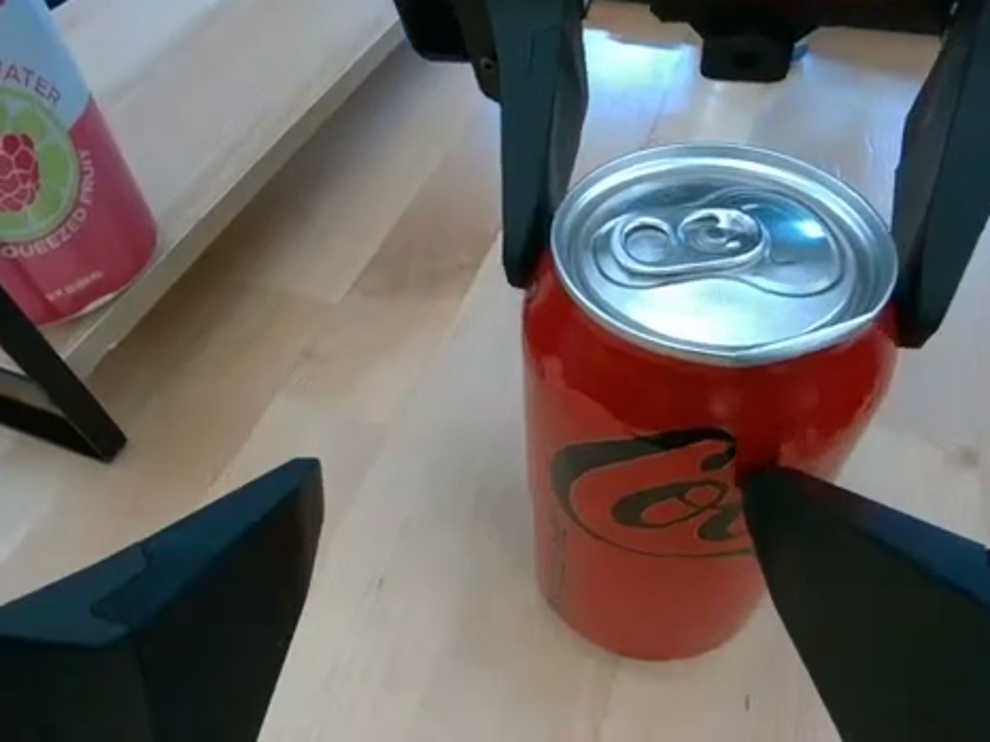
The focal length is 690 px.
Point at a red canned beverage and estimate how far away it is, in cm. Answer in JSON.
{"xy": [710, 345], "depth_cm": 10.4}
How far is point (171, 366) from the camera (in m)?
0.265
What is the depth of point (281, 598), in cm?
8.7
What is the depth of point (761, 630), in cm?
19.0
